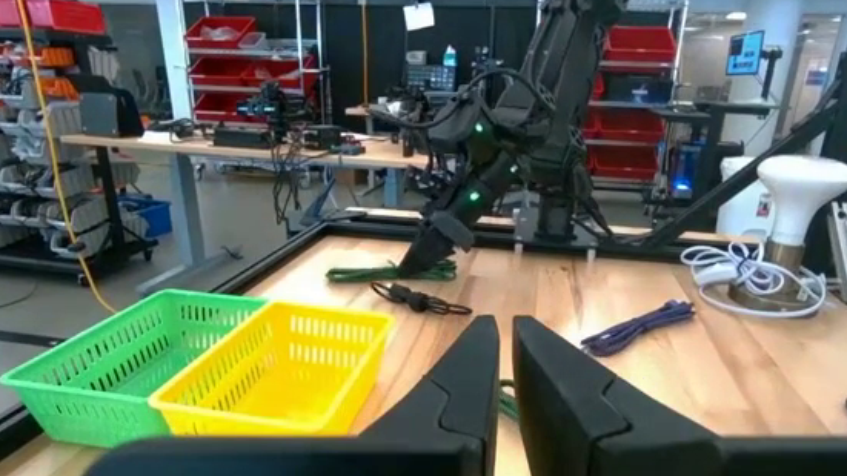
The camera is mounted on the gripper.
- Find the gripper displacement, left-right and up-down in the camera view, that aligns it with the green basket at <94, 413>.
1) 0.255m right and 0.155m up 2) 0.255m left and 0.155m down 3) 0.255m left and 0.155m up 4) 0.255m right and 0.155m down
- 2
- fingertips to the yellow basket at <282, 381>, full move in tool frame pls
1) 0.168m right, 0.195m up and 0.272m forward 2) 0.168m left, 0.195m down and 0.272m forward 3) 0.168m right, 0.195m down and 0.272m forward 4) 0.168m left, 0.195m up and 0.272m forward
- 2
